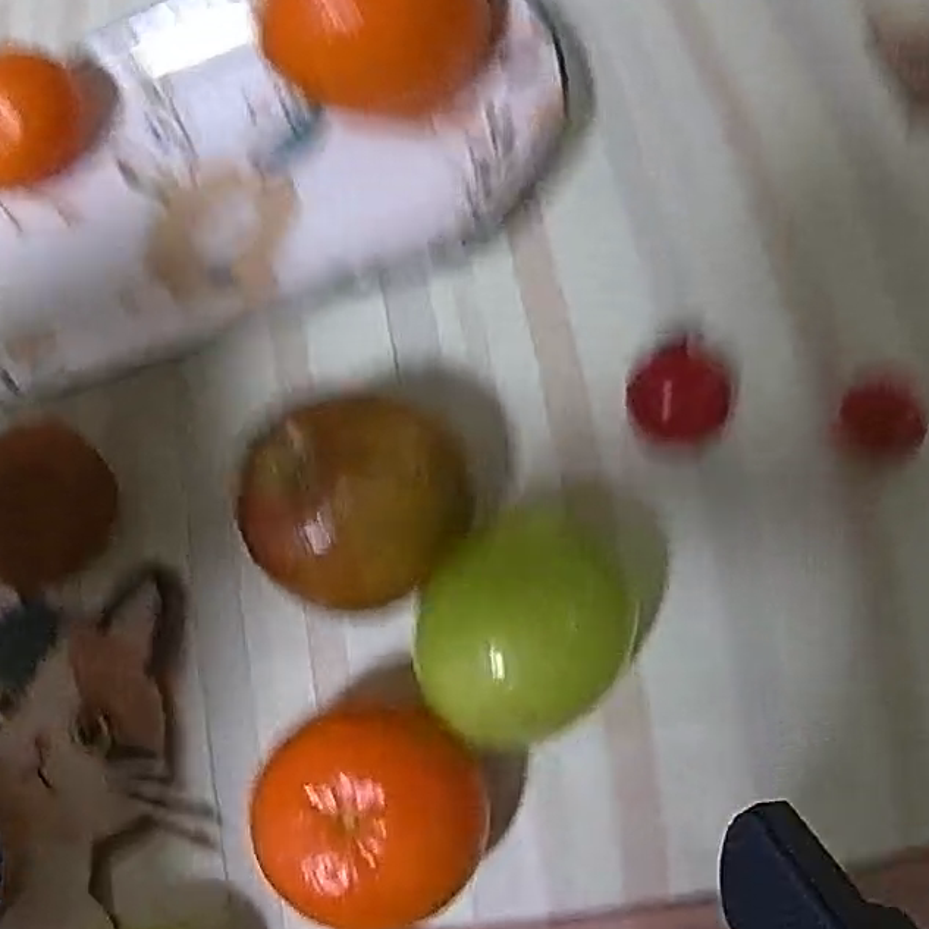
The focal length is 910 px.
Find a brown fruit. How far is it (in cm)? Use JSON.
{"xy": [351, 501], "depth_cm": 22.5}
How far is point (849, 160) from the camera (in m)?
0.25
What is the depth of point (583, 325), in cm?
27.0
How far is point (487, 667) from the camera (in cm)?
21.5
